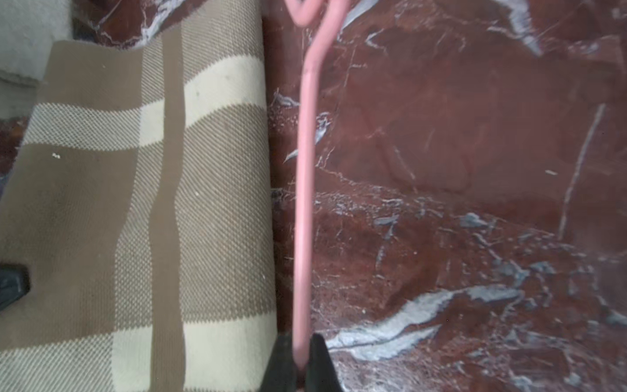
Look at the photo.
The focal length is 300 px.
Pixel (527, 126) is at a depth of 15.1 cm.
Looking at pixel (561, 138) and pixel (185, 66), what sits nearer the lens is pixel (561, 138).
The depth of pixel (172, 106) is 19.2 cm.
